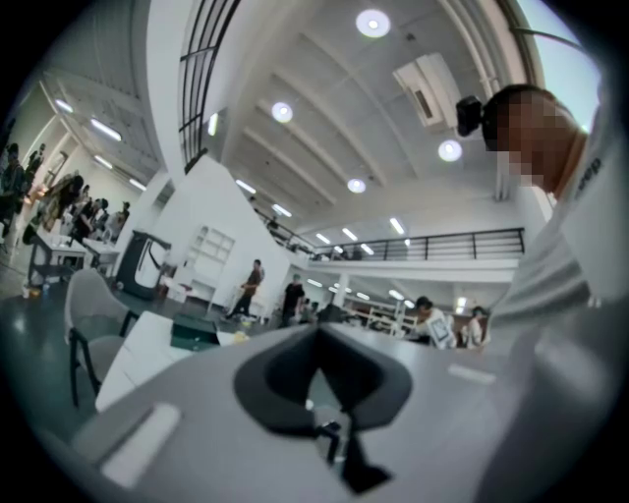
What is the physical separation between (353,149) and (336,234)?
496.9 cm

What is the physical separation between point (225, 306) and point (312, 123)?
20.273 ft

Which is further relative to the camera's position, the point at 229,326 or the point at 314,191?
the point at 314,191

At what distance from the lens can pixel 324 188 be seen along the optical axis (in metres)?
6.746

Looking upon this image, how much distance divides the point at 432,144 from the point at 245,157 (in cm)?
745.8

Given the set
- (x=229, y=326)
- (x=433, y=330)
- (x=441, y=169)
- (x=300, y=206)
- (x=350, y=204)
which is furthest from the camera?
(x=300, y=206)

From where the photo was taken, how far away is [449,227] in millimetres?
3234

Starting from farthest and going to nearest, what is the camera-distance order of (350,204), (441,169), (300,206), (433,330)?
1. (300,206)
2. (350,204)
3. (441,169)
4. (433,330)

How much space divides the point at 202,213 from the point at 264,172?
15.223ft

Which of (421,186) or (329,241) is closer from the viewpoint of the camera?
(421,186)

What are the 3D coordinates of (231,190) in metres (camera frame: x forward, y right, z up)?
(3.595, -2.310, 1.723)

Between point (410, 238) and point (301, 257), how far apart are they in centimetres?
440.1

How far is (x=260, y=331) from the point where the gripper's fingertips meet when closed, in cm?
367.8

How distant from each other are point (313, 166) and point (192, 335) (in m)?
6.624

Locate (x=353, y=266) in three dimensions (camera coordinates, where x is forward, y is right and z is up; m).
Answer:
(4.751, 1.239, -0.468)

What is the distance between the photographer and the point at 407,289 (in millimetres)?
4981

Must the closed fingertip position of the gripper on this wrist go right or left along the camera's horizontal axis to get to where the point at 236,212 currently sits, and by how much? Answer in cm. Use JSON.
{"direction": "left", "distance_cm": 215.0}

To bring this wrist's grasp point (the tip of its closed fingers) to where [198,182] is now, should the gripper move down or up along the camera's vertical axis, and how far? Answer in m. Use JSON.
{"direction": "up", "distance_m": 1.881}

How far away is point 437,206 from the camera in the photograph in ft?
11.922

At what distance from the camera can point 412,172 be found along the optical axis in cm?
431.6

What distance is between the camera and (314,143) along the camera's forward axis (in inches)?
184.37

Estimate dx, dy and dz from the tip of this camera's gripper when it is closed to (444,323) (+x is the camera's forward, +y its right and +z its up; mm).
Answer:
(160, 304, -119)

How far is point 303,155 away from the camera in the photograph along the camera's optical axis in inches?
211.61

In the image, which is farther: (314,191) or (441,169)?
(314,191)

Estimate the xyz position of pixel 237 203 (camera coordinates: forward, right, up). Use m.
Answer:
(3.697, -2.143, 1.340)

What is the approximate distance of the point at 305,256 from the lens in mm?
7091

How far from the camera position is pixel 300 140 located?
4.749 m
